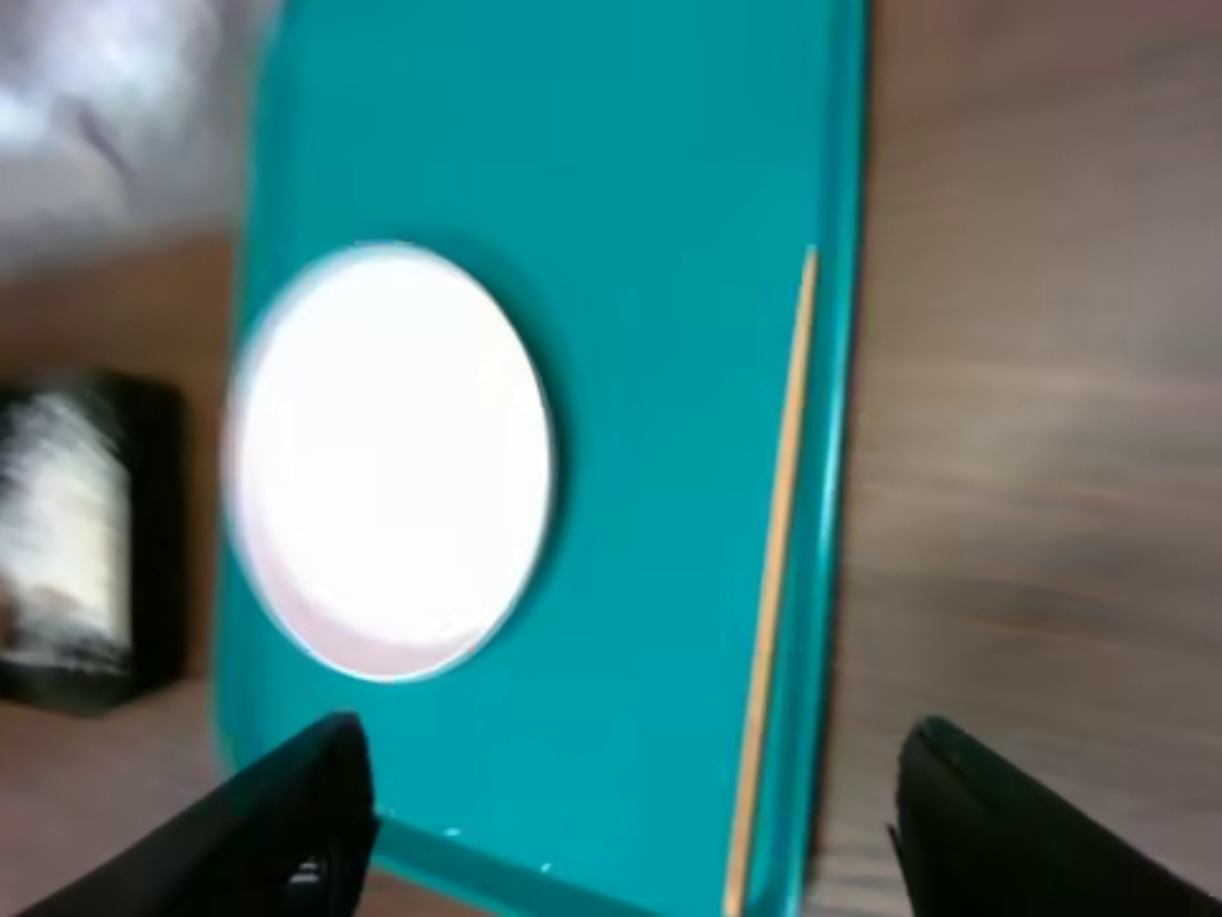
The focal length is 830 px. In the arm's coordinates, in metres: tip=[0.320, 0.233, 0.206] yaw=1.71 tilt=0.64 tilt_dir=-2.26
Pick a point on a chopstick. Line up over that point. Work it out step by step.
Chopstick: pixel (772, 587)
Spot straight below the gripper: (906, 576)
Gap right in the image: about -0.045 m
Gap up in the image: about -0.006 m
Image right, in the arm's axes = (cos(yaw), sin(yaw)) = (cos(1.71), sin(1.71)) = (-0.139, 0.990)
Image up, in the arm's axes = (-sin(yaw), cos(yaw)) = (-0.990, -0.139)
Move = gap right * image right + gap up * image up = -0.045 * (-0.139, 0.990) + (-0.006) * (-0.990, -0.139) = (0.012, -0.044) m
Target = tip + move = (0.320, 0.233) + (0.012, -0.044) = (0.332, 0.189) m
Length of the move = sqrt(0.012^2 + (-0.044)^2) = 0.046 m
Already lined up (within 0.02 m)? 0.046 >= 0.02, so no
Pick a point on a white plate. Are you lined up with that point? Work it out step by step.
White plate: pixel (390, 462)
Spot straight below the gripper: (906, 576)
Gap right in the image: about -0.223 m
Gap up in the image: about 0.038 m
Image right, in the arm's axes = (cos(yaw), sin(yaw)) = (cos(1.71), sin(1.71)) = (-0.139, 0.990)
Image up, in the arm's axes = (-sin(yaw), cos(yaw)) = (-0.990, -0.139)
Move = gap right * image right + gap up * image up = -0.223 * (-0.139, 0.990) + 0.038 * (-0.990, -0.139) = (-0.007, -0.226) m
Target = tip + move = (0.320, 0.233) + (-0.007, -0.226) = (0.313, 0.007) m
Length of the move = sqrt((-0.007)^2 + (-0.226)^2) = 0.226 m
Lined up (within 0.02 m)? 0.226 >= 0.02, so no
